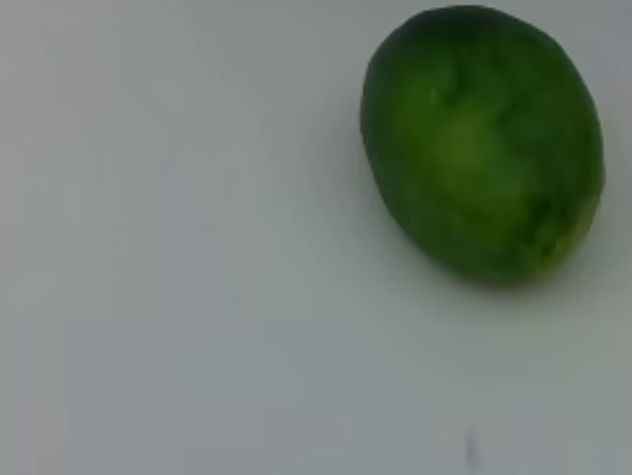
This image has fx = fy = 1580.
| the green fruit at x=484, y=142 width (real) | 6.7 cm |
